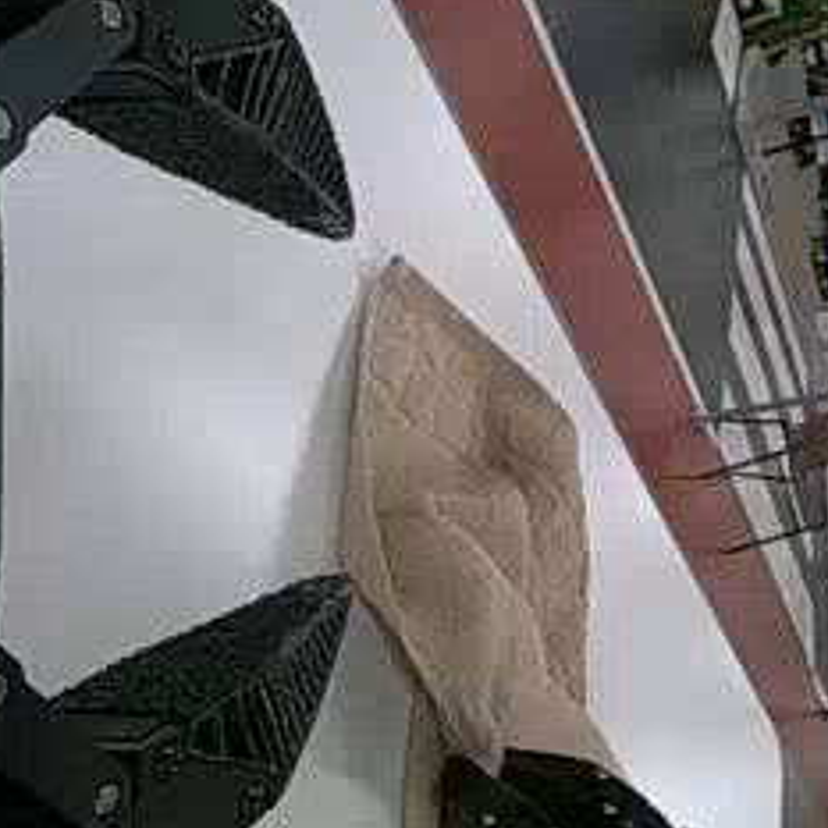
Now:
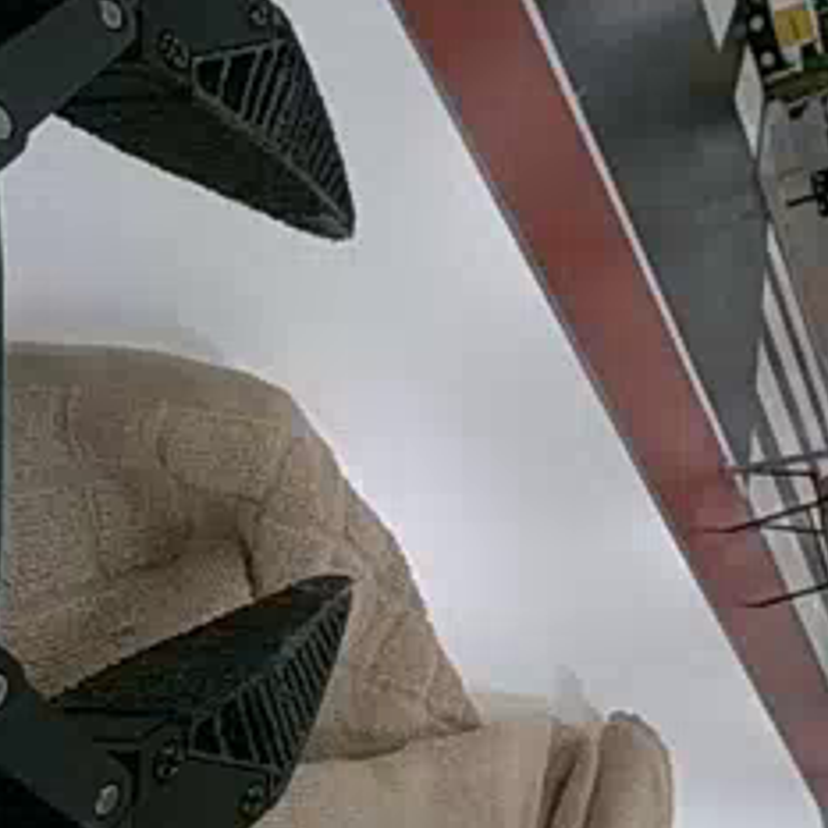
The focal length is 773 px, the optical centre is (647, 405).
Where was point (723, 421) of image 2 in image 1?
[695, 371]
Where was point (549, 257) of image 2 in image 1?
[517, 196]
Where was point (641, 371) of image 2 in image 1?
[612, 316]
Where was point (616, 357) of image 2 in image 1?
[586, 301]
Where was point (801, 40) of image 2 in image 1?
out of view
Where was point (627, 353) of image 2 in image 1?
[597, 298]
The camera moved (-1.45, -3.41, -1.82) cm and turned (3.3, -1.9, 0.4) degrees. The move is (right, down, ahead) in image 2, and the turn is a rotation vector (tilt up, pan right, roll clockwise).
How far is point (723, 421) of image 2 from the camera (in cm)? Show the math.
In image 1: (695, 371)
Lens distortion: small
Without the rotation = (695, 371) rotated by (-3.3, 1.9, -0.4) degrees = (721, 415)
Shift in y = 415 - 421 = -6 px, too small to triangulate
Depth ≈ 388.6 cm
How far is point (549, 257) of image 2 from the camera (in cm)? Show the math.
In image 1: (517, 196)
Lens distortion: small
Without the rotation = (517, 196) rotated by (-3.3, 1.9, -0.4) degrees = (544, 245)
Shift in y = 245 - 257 = -12 px
Pixels from centre = 245 - 405 = -160 px
Depth = (focal length * move down - pixels from centre * move ahead) / shift = (773 * (-3.41) - (-160) * (-1.82)) / (-12) = (-2635.93 - 291.2) / (-12) = -2927.13 / (-12) = 243.9 cm
